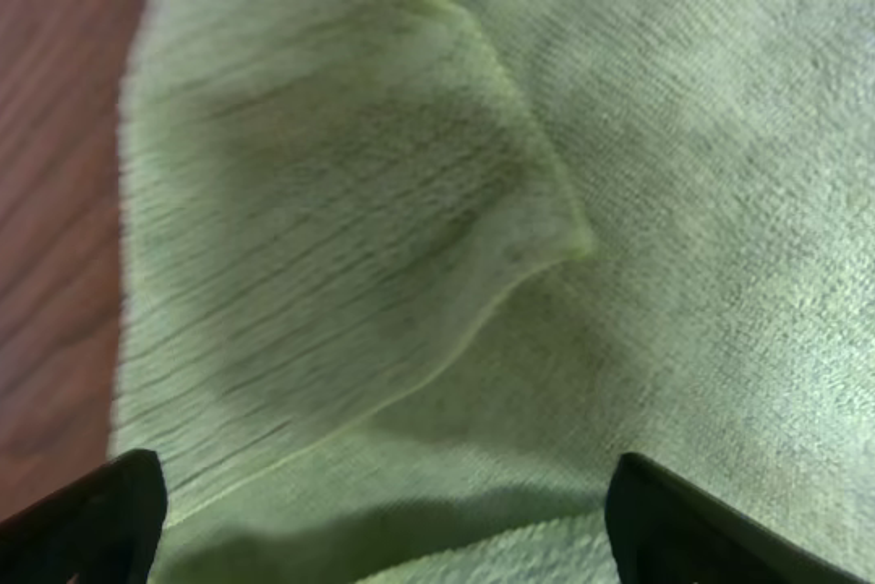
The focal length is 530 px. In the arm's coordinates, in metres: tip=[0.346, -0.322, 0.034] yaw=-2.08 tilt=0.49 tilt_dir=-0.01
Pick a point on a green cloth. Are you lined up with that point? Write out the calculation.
Green cloth: pixel (397, 378)
Where the gripper would land: (412, 425)
Error right in the picture ≈ -0.004 m
Error up in the picture ≈ 0.011 m
Picture right, in the arm's axes = (cos(yaw), sin(yaw)) = (cos(-2.08), sin(-2.08)) = (-0.487, -0.873)
Picture up, in the arm's axes = (-sin(yaw), cos(yaw)) = (0.873, -0.487)
Move = error right × picture right + error up × picture up = -0.004 × (-0.487, -0.873) + 0.011 × (0.873, -0.487) = (0.012, -0.002) m
Target = tip + move = (0.346, -0.322) + (0.012, -0.002) = (0.358, -0.324) m
Length of the move = √(0.012² + (-0.002)²) = 0.012 m
Lined up (within 0.02 m)? 0.012 < 0.02, so yes
